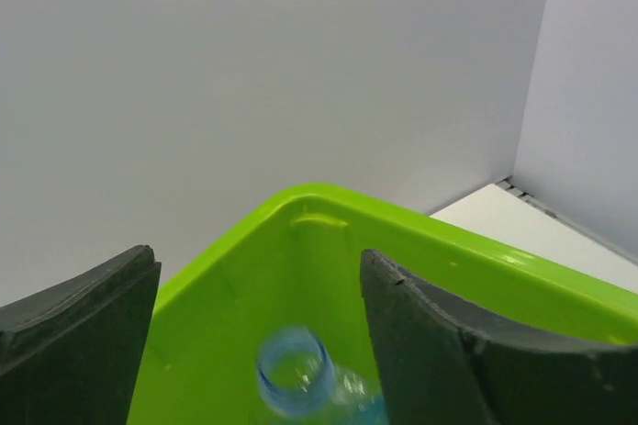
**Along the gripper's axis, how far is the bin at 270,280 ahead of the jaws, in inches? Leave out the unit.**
3.6

